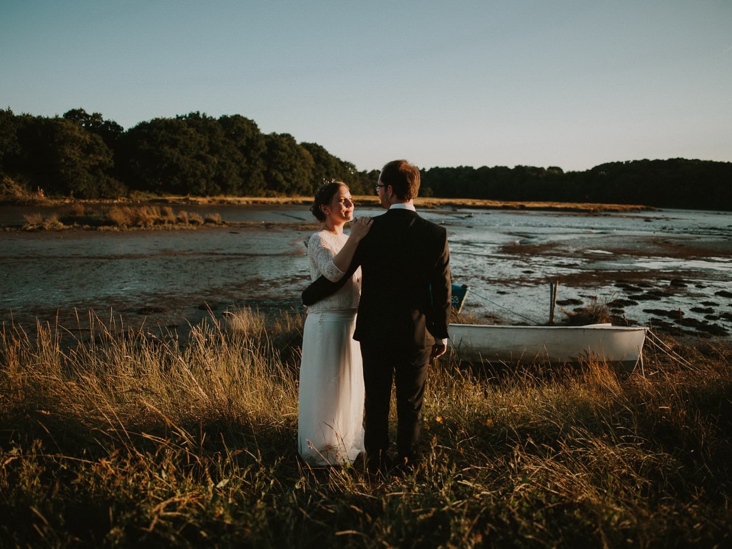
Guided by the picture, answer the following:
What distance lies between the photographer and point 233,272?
46.1ft

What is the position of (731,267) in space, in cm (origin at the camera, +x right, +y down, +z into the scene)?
(1485, -28, 1834)

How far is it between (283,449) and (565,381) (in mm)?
4237

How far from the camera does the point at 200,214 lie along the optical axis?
35.0 m

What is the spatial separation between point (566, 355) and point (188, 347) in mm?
5298

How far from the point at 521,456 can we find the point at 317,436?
148cm

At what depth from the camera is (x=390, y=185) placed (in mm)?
2884

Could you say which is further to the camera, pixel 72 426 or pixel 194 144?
pixel 194 144

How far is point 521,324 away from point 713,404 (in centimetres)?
516

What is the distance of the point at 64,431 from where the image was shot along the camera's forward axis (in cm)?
332

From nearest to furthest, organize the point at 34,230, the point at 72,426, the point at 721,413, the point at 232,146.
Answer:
the point at 72,426 → the point at 721,413 → the point at 34,230 → the point at 232,146

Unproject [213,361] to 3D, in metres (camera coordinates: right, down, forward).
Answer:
(-1.61, 0.92, 4.57)

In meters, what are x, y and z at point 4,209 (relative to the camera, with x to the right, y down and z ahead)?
(-25.16, -4.52, 29.65)

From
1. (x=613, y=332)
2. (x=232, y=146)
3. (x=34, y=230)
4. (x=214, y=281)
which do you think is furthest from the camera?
(x=232, y=146)

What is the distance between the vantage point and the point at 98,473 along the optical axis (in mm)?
2657

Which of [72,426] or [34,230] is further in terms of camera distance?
[34,230]

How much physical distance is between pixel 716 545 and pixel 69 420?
4.25 metres

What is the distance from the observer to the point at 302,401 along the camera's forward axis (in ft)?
10.7

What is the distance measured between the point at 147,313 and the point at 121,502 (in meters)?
7.40

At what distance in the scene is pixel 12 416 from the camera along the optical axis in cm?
345

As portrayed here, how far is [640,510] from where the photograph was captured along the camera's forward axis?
2.46 m

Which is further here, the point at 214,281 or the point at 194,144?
the point at 194,144

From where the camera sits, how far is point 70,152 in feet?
146
